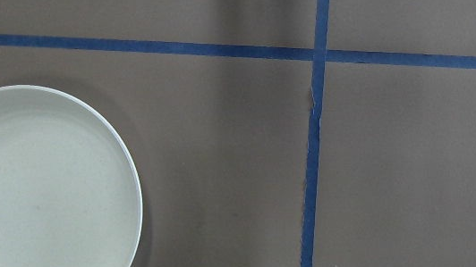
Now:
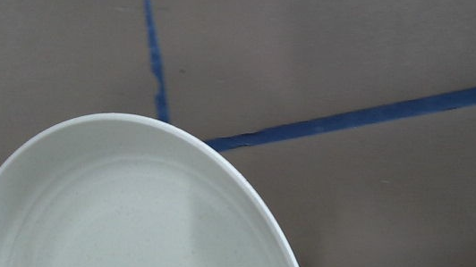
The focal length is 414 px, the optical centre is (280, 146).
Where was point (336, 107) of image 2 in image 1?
[4, 29]
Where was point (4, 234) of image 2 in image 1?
out of view
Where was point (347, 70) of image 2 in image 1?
[17, 5]
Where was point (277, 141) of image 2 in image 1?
out of view
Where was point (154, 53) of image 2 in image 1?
out of view
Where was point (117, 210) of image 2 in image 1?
out of view
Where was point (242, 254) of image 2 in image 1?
out of view
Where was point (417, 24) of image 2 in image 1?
out of view
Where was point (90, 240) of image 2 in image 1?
out of view
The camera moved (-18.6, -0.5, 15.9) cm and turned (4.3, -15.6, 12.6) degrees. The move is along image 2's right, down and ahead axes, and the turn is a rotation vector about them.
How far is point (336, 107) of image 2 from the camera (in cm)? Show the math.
Match in image 1: (4, 29)
Lens distortion: small
With the camera's turn undone = (4, 29) rotated by (-4.3, 15.6, -12.6) degrees = (134, 117)
Parallax in x = 134 - 336 = -202 px
Pixels from centre = 134 - 280 = -146 px
Depth = (focal length * move right - pixels from centre * move ahead) / parallax = (414 * (-18.6) - (-146) * 15.9) / (-202) = (-7700.4 - (-2321.4)) / (-202) = -5379 / (-202) = 26.6 cm
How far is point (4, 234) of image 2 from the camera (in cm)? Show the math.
Match in image 1: out of view, so can't triangulate
Depth ~ 22.3 cm
